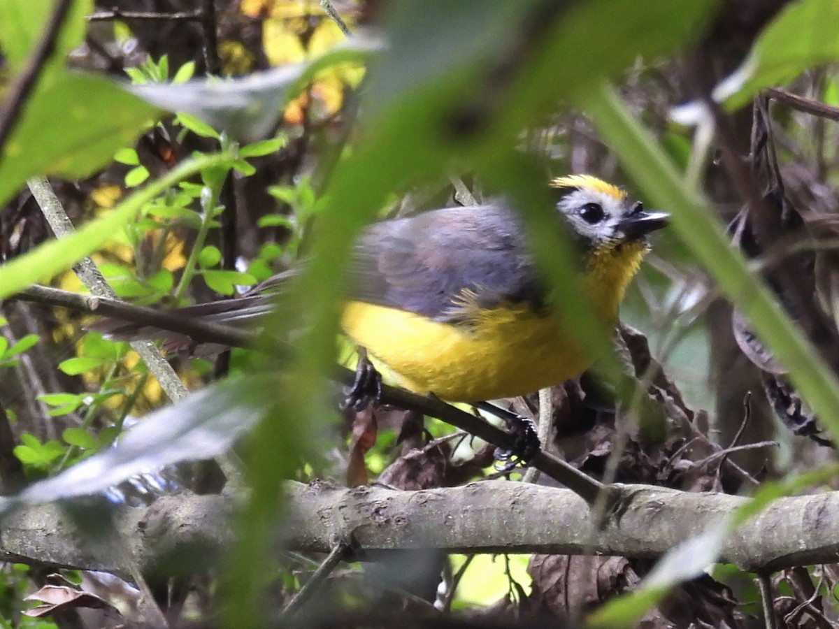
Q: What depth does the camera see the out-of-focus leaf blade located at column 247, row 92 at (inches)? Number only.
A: 11.1
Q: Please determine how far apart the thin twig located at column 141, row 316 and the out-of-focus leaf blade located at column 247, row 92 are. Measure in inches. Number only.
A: 2.4
